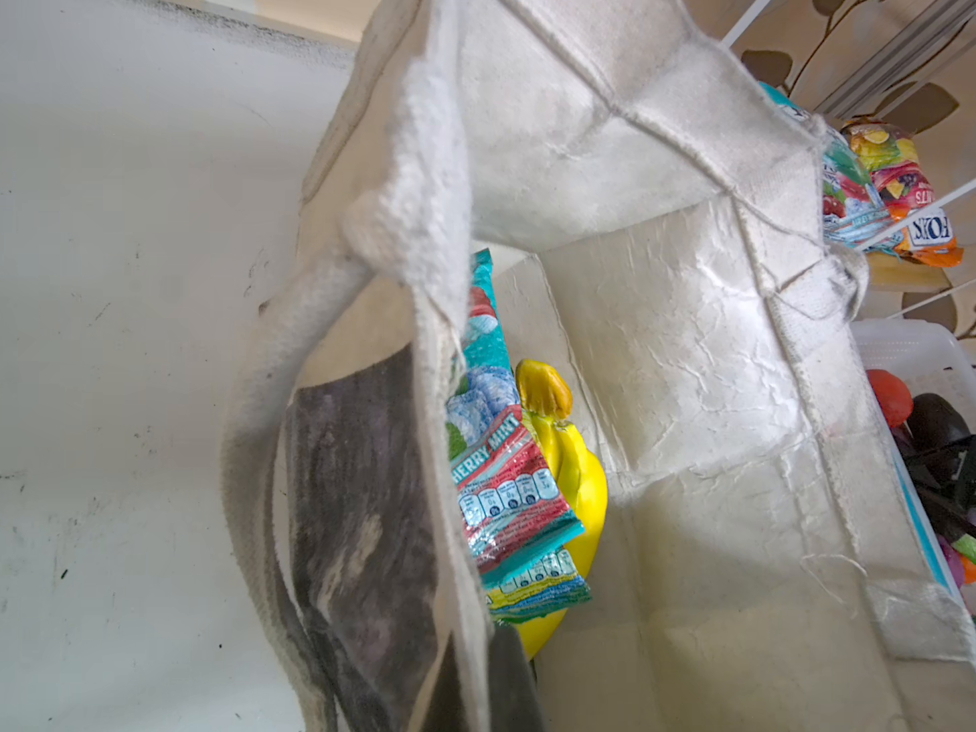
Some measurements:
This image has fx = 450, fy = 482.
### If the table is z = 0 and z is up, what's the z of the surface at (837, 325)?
It's 23.0 cm up.

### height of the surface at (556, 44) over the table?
It's 26.3 cm up.

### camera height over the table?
The camera is at 33.7 cm.

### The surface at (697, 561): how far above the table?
Its height is 12.9 cm.

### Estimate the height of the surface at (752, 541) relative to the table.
It's 15.9 cm up.

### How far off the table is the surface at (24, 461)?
It's 0.0 cm up.

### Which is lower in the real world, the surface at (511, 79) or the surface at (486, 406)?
It's the surface at (486, 406).

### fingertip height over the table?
I'd estimate 23.9 cm.

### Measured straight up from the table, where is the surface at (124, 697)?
It's 0.0 cm up.

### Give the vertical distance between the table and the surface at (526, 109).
Its height is 23.9 cm.

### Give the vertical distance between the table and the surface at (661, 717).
Its height is 9.6 cm.

